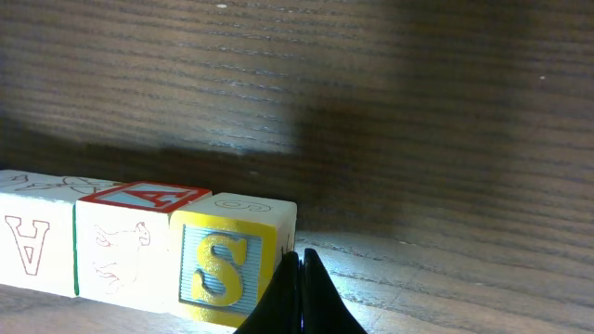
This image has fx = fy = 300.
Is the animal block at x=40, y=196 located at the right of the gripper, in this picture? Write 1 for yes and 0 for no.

0

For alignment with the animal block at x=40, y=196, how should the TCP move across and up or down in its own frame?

left by 3.1 inches / up by 1.0 inches

